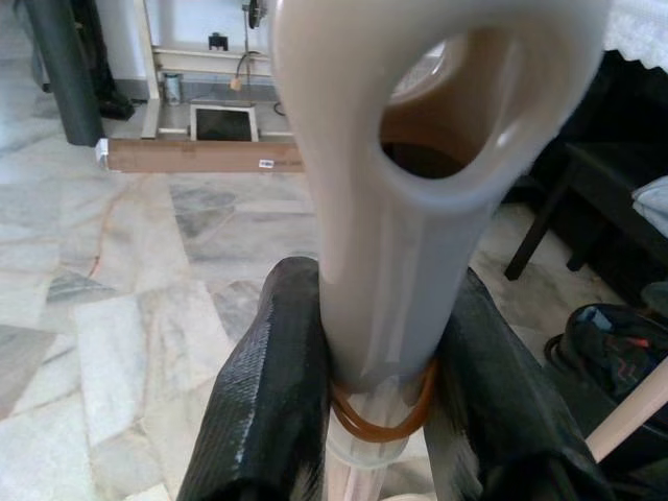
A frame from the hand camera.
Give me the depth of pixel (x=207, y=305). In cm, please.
Somewhere near 105.6 centimeters.
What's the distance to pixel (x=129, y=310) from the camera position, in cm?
100.9 centimeters, roughly.
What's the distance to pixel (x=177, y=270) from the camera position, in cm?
The camera is 112.4 centimeters from pixel (x=177, y=270).
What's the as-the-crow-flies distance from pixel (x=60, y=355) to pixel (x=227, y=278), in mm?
About 404 millimeters apart.
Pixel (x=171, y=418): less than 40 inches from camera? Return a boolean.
true
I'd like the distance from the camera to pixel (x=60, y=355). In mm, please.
That's 901 millimeters.
